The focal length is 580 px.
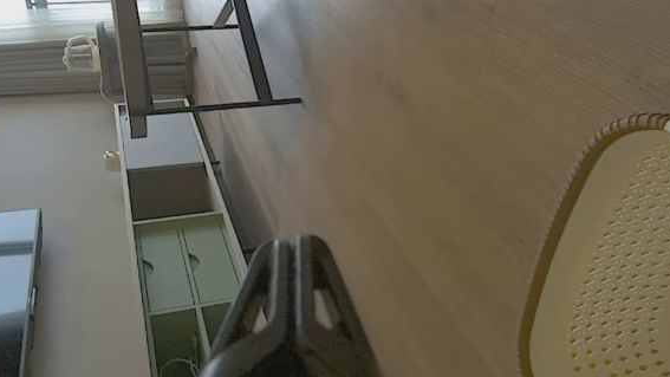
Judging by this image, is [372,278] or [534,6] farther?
[372,278]

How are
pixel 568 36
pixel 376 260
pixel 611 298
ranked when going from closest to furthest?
pixel 611 298 → pixel 568 36 → pixel 376 260

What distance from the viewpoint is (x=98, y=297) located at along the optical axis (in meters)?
2.208

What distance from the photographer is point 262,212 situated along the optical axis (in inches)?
83.99

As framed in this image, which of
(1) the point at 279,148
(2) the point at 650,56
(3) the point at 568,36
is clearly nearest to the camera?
(2) the point at 650,56

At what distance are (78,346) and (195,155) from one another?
0.836 m

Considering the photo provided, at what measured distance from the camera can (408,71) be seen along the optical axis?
99.5 cm

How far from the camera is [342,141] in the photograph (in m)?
1.319

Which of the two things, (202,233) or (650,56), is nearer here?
(650,56)

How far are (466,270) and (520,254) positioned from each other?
143 mm

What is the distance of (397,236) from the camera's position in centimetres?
111.4

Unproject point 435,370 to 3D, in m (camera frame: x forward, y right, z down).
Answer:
(1.039, 0.171, 0.313)

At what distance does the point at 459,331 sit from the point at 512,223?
0.802 feet

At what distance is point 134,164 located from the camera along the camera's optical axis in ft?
7.303

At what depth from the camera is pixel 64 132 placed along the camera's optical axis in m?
3.160

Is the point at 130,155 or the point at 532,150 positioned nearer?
the point at 532,150

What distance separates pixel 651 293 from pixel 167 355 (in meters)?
1.568

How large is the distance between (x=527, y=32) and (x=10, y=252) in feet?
7.102

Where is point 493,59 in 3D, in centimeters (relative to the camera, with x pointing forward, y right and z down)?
(76.7, 20.4, -16.8)

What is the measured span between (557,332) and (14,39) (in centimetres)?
362.2

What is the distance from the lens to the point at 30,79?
3437 mm

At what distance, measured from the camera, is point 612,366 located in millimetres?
511

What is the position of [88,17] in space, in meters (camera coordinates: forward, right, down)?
(3.483, -1.545, -1.072)
